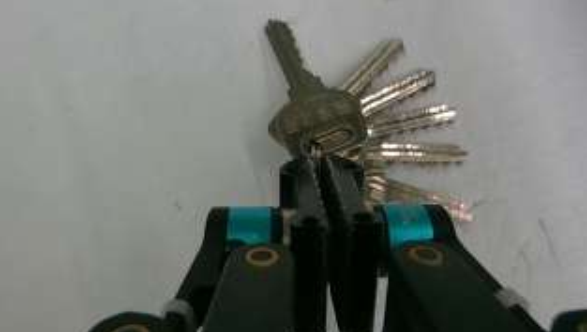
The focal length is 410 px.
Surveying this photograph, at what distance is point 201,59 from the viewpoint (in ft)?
0.437

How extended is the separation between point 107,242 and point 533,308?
13.5 centimetres

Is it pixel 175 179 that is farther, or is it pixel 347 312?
pixel 175 179

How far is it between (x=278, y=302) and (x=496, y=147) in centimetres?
9.9

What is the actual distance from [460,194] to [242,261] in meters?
0.085

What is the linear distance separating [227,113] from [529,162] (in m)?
0.096

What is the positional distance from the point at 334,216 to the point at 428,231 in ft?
0.064

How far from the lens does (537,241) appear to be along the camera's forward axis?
0.127 m

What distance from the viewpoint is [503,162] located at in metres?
0.129

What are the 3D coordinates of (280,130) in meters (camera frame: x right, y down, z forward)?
(-0.004, -0.011, 0.122)

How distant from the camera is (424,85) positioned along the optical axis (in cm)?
13.1

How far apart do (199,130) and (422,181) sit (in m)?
0.073

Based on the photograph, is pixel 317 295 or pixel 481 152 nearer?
pixel 317 295

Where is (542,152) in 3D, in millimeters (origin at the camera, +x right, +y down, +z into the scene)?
(77, -4, 130)

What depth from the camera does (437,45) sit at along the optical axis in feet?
0.435

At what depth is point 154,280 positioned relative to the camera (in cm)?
12.7

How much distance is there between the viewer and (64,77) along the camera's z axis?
0.438 feet

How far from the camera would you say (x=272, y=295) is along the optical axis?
0.062 meters

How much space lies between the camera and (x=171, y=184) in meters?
0.130

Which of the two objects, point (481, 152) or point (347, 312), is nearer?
point (347, 312)

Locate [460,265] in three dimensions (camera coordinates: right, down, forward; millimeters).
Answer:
(28, 16, 68)
